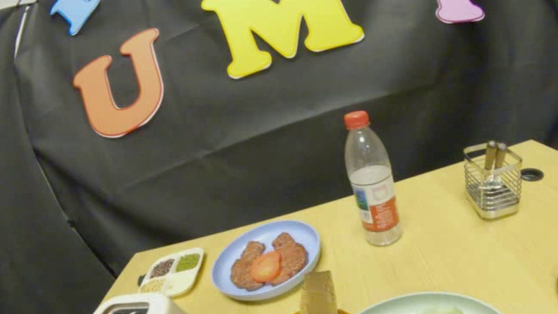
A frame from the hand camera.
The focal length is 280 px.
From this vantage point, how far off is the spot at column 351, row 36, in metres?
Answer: ~0.632 metres
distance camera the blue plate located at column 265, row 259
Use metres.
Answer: ~0.429 metres
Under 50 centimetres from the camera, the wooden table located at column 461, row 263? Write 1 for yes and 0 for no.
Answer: 1
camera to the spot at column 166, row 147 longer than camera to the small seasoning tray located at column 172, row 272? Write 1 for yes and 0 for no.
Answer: 1
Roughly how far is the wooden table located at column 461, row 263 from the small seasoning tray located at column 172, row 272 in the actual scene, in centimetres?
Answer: ~52.3 centimetres
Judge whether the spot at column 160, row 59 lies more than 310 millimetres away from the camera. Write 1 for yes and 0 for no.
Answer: 1
